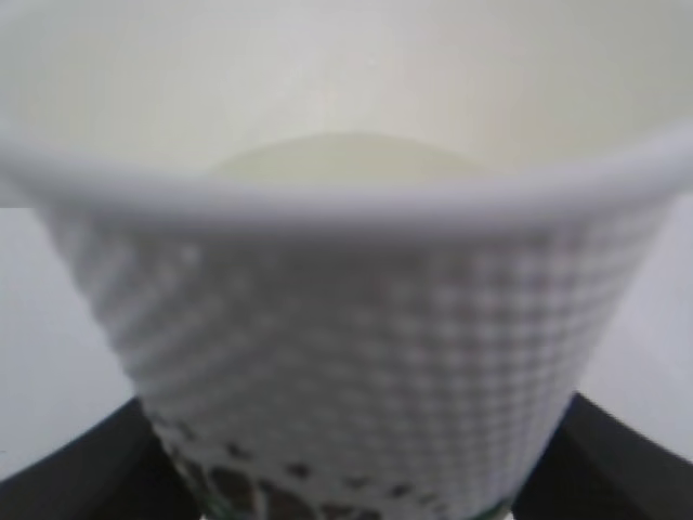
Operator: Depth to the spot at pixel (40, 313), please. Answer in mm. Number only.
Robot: 217
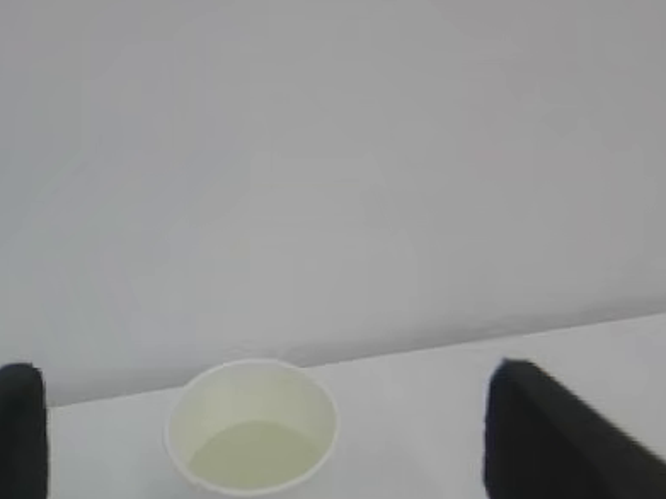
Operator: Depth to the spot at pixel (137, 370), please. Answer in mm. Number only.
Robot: 602
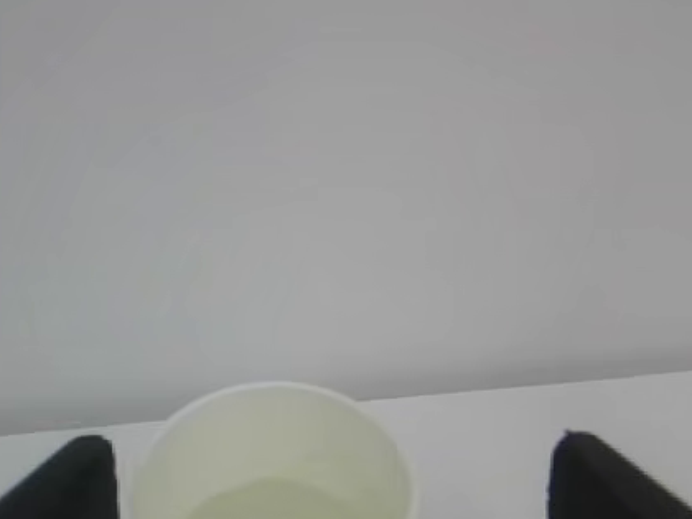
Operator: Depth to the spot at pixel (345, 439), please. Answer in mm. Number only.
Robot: 264
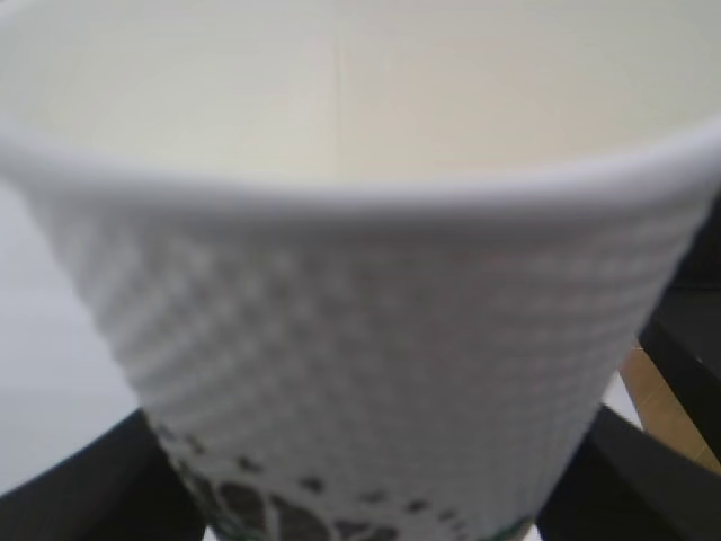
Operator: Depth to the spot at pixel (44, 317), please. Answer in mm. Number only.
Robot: 372
